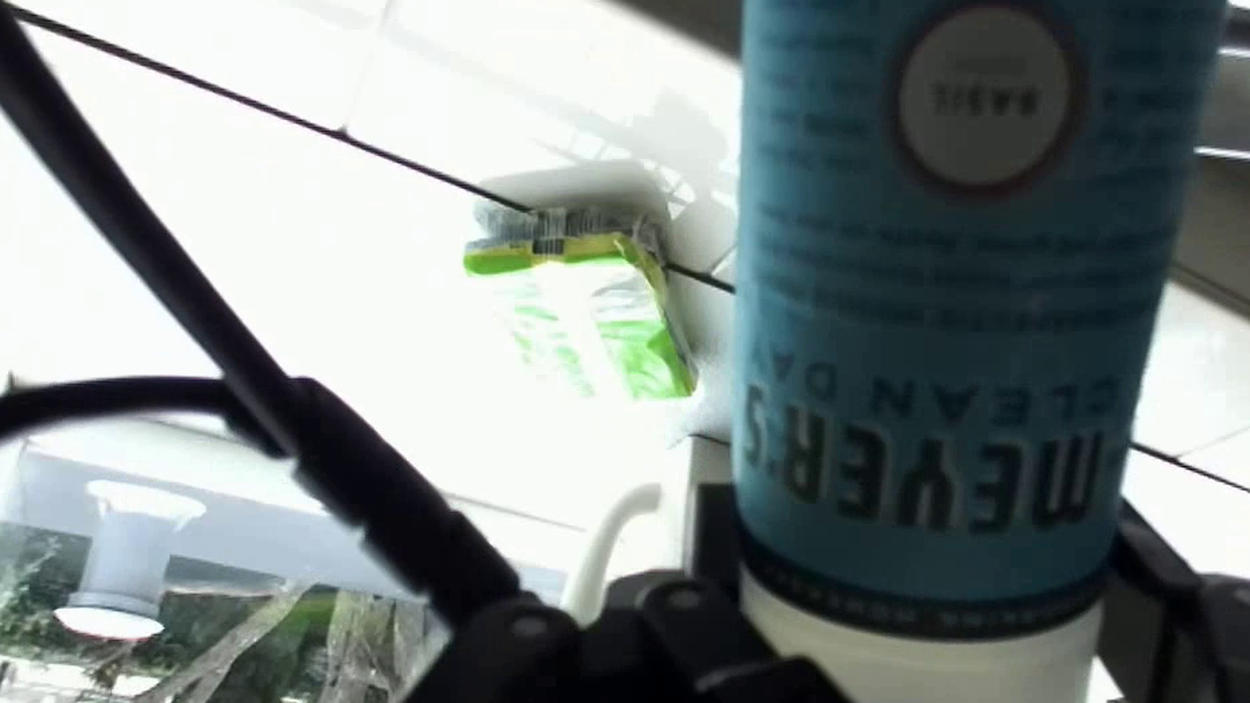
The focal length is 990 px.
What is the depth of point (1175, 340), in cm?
47.5
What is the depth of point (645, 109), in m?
0.349
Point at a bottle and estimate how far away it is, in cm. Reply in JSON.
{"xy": [981, 73], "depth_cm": 10.5}
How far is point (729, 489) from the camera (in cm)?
15.7
